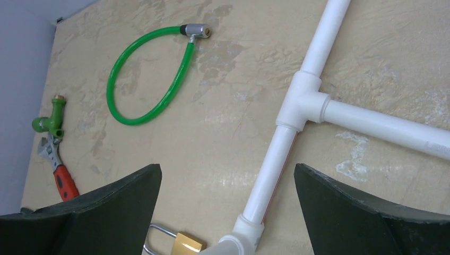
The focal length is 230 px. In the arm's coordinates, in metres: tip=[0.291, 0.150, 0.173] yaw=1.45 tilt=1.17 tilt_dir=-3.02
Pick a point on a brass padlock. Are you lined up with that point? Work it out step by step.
Brass padlock: at (183, 244)
Where the gripper would land if lowered straight down: (291, 185)
Error right in the image ≈ -0.152 m
Error up in the image ≈ -0.075 m
Image right, in the arm's axes = (cos(yaw), sin(yaw)) = (cos(1.45), sin(1.45)) = (0.121, 0.993)
Image up, in the arm's axes = (-sin(yaw), cos(yaw)) = (-0.993, 0.121)
Move = error right × image right + error up × image up = -0.152 × (0.121, 0.993) + (-0.075) × (-0.993, 0.121) = (0.056, -0.160) m
Target = tip + move = (0.291, 0.150) + (0.056, -0.160) = (0.347, -0.010) m
Length of the move = √(0.056² + (-0.160)²) = 0.170 m
Lined up (within 0.02 m)? 0.170 ≥ 0.02, so no
